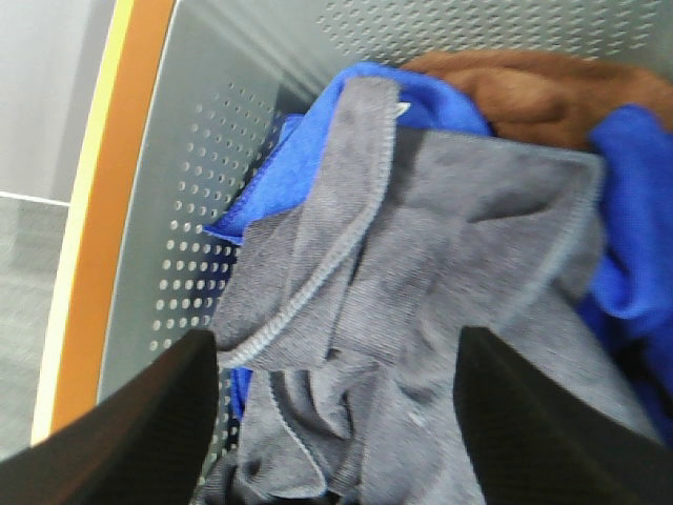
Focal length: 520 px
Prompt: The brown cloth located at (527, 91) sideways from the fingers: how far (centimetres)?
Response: right by 11.0 cm

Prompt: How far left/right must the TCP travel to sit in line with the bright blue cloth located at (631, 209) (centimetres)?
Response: right by 13.3 cm

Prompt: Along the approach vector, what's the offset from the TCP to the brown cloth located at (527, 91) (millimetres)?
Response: approx. 197 mm

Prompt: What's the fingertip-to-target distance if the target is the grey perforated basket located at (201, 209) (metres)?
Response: approx. 0.179 m

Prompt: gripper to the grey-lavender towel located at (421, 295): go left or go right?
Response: right

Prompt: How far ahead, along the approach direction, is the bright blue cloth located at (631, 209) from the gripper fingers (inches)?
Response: approx. 4.6 in

